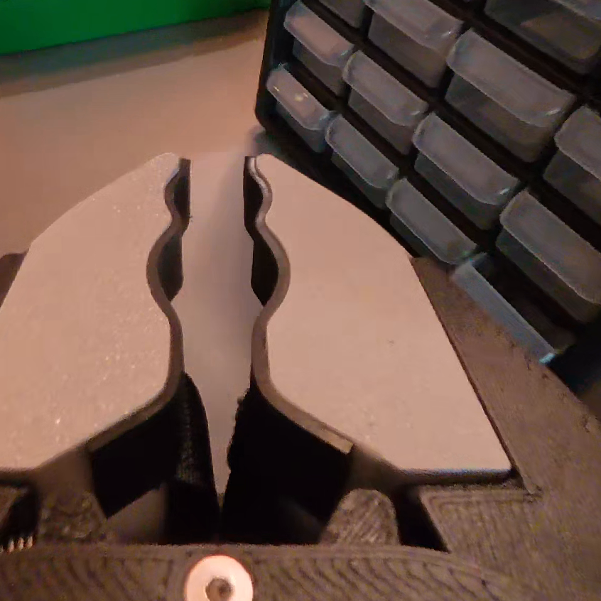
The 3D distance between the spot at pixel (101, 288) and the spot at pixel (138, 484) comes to 0.028 metres.
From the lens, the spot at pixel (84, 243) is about 0.093 metres away.
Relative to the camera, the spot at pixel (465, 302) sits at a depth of 0.093 metres.
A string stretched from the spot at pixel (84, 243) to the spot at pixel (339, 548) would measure 0.061 metres.
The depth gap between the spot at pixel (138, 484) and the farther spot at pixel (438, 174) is 0.228 metres.
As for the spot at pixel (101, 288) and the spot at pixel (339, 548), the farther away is the spot at pixel (101, 288).
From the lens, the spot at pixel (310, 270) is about 0.094 metres away.
